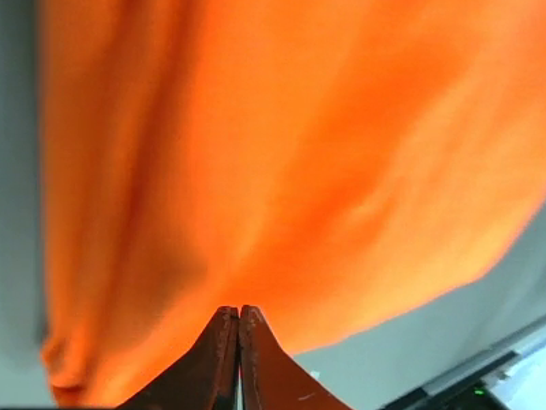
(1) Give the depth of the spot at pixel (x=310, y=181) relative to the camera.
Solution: 188 millimeters.
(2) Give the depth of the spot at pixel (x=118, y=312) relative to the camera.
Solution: 154 millimeters.
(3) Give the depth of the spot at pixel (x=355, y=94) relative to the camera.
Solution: 179 millimeters.
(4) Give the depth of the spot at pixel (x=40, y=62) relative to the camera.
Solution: 114 millimeters.
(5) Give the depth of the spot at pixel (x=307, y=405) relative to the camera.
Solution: 79 millimeters.
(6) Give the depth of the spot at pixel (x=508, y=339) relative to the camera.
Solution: 602 millimeters.
